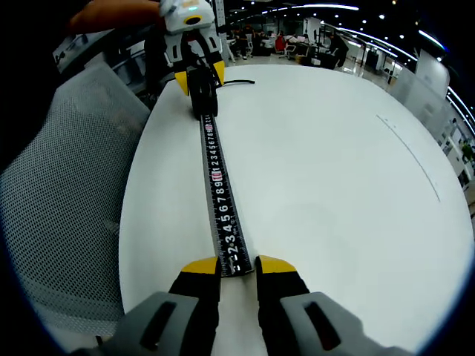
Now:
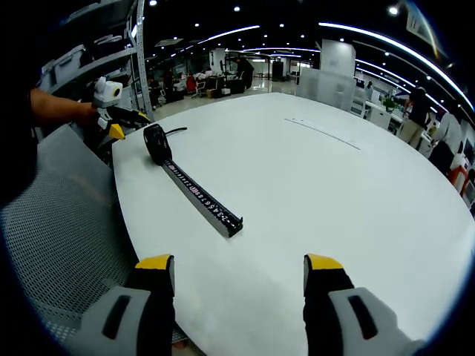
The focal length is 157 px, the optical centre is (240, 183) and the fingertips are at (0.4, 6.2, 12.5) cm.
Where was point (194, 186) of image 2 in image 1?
[220, 168]
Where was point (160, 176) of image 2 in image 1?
[192, 137]
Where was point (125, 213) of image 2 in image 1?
[130, 176]
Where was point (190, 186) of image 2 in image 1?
[215, 167]
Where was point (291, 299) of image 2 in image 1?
out of view
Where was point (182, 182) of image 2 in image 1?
[209, 155]
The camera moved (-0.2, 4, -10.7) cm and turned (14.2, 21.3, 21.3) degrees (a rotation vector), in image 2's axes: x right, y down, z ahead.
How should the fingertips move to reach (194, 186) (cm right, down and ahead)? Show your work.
In image 1: (220, 168)
Lens distortion: small
Without the rotation = (220, 168) rotated by (-14.2, -21.3, -21.3) degrees = (158, 229)
Parallax in y = 229 − 186 = 43 px
Pixels from centre = 229 − 183 = 46 px
Depth = (focal length × move down − pixels from centre × move ahead) ÷ parallax = (157 × 4 − 46 × (-10.7)) ÷ 43 = (628 − (-492.2)) ÷ 43 = 1120.2 ÷ 43 = 26.1 cm
Right of the camera = (x − centre x) × depth ÷ focal length = (194 − 240) × 26.1 ÷ 157 = -7.6 cm
Down from the camera = (y − centre y) × depth ÷ focal length = (186 − 183) × 26.1 ÷ 157 = 0.5 cm
From the fingertips = (right, down, depth) − fingertips = (-7.6, 0.5, 26.1) − (0.4, 6.2, 12.5) = (-8.0, -5.7, 13.6) cm
If I closed now, would that point be between the fingertips? no
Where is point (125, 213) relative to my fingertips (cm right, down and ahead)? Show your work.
In image 1: (130, 176)
Lens distortion: noticeable, but triangulation still works here
Without the rotation = (130, 176) rotated by (-14.2, -21.3, -21.3) degrees = (9, 301)
Parallax in x = 9 − 125 = -116 px
Pixels from centre = 9 − 240 = -231 px
Depth = (focal length × move right − pixels from centre × move ahead) ÷ parallax = (157 × (-0.2) − (-231) × (-10.7)) ÷ (-116) = (-31.4 − 2471.7) ÷ (-116) = -2503.1 ÷ (-116) = 21.6 cm
Right of the camera ≈ -20.1 cm
Down from the camera ≈ 5.2 cm
From the fingertips = (right, down, depth) − fingertips = (-20.1, 5.2, 21.6) − (0.4, 6.2, 12.5) = (-20.5, -1.0, 9.1) cm
If I closed now, would that point be between the fingertips? no
